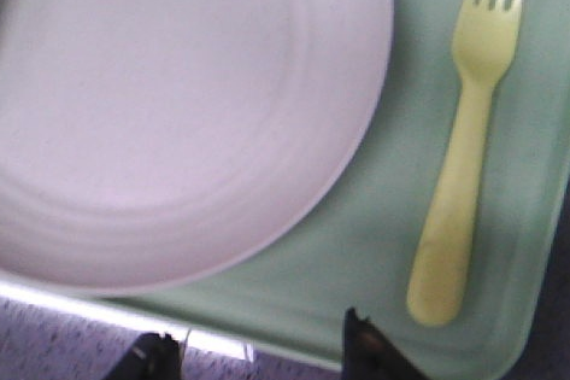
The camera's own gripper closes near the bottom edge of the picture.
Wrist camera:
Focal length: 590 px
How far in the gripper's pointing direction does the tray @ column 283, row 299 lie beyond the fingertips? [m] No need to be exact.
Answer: 0.13 m more.
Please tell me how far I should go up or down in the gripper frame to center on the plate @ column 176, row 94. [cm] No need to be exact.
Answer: It's 3 cm up.
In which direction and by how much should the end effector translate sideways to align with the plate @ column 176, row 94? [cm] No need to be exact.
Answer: 3 cm to the left or so.
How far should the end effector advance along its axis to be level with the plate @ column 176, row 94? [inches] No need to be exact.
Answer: 6 in or so.
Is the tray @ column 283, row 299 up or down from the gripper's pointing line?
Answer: You'd move down.
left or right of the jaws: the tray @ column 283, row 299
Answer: Going by the photo, right.
